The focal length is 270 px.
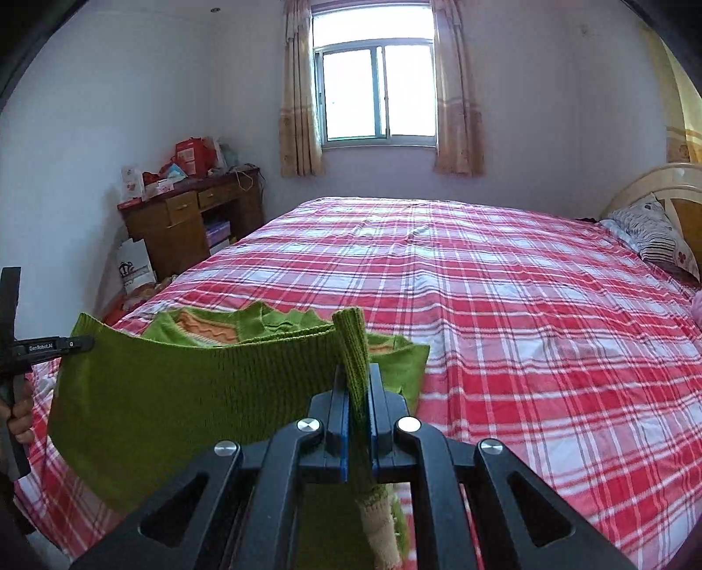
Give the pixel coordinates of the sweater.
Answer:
(176, 386)

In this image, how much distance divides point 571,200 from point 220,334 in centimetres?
239.1

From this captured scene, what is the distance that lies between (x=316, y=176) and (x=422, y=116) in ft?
3.27

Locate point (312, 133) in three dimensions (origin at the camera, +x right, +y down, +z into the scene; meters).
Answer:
(-0.318, -1.296, 1.777)

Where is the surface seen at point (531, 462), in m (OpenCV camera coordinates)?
(0.160, 0.144, 0.169)

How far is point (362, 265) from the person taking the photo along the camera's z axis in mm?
543

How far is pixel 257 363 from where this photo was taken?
136 millimetres

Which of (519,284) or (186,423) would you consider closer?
(186,423)

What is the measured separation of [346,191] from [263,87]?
1250 mm

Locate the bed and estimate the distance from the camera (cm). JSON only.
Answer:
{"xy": [505, 307], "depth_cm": 38.5}

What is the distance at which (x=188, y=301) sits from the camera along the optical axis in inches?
17.02

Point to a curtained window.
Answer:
(377, 88)

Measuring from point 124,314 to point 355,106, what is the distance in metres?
2.22

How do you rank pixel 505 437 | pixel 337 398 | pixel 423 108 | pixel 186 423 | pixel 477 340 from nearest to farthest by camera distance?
pixel 337 398 < pixel 186 423 < pixel 505 437 < pixel 477 340 < pixel 423 108

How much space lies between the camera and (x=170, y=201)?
124.8 centimetres

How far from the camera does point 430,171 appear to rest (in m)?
1.82

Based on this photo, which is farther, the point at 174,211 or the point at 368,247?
the point at 174,211

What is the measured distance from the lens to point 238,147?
1993 millimetres

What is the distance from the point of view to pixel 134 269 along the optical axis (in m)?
1.39

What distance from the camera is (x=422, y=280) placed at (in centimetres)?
46.6
